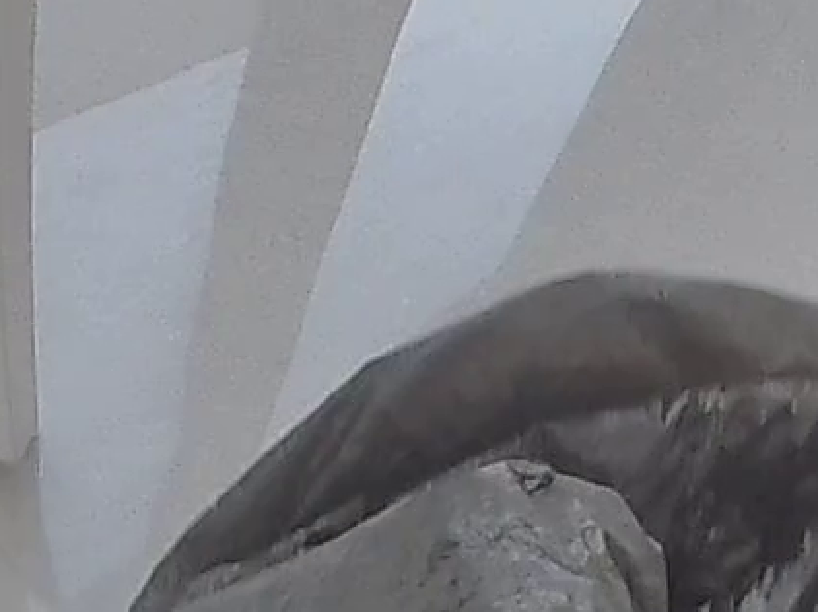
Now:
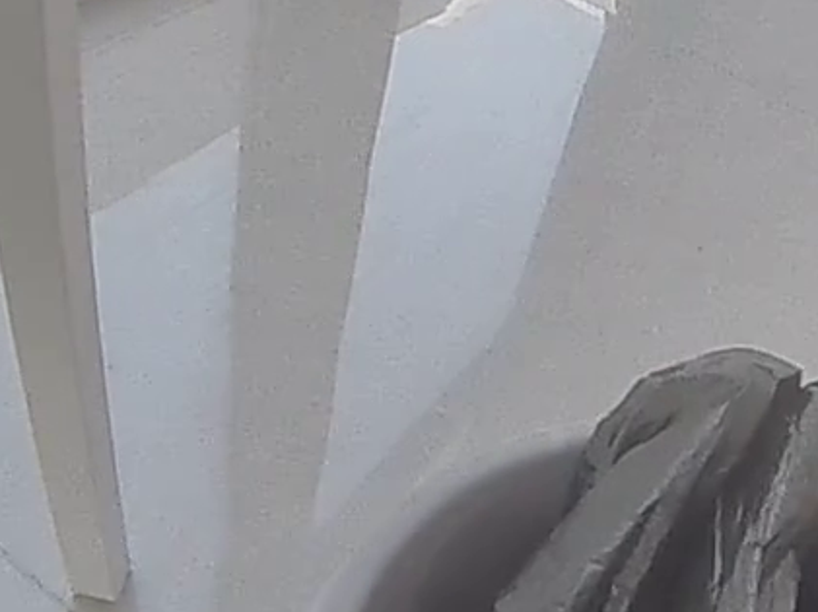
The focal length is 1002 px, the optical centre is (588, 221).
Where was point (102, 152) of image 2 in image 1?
[97, 4]
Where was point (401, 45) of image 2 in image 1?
out of view
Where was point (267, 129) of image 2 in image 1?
[280, 10]
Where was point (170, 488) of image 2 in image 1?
[100, 376]
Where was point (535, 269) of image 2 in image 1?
[544, 207]
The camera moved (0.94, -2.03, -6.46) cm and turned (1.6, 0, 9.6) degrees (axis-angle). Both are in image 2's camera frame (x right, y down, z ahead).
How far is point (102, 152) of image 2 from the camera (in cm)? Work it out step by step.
Same point in image 1: (97, 4)
Lens distortion: too large to triangulate
Depth ≈ 69.2 cm
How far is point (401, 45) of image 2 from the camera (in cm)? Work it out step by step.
Same point in image 1: out of view, so can't triangulate
Depth ≈ 89.8 cm
